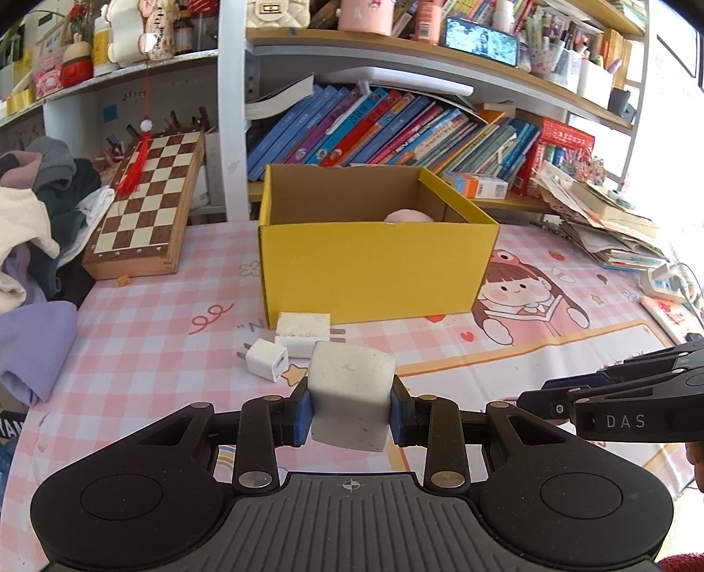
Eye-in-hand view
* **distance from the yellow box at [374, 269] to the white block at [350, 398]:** 19.7 cm
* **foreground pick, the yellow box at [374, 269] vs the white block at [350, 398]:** The white block
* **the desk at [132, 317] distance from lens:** 32.6 cm
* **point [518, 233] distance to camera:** 60.3 cm
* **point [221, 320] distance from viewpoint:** 33.8 cm
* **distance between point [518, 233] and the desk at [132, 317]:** 67.9 cm
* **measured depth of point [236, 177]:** 48.7 cm
